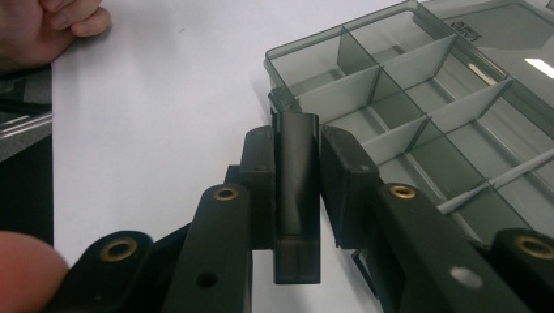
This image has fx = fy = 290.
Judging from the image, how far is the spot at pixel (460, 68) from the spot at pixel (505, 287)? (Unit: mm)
225
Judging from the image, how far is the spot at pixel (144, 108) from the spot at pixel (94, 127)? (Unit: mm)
43
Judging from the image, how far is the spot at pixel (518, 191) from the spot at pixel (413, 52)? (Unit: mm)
112
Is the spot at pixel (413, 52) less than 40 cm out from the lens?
yep
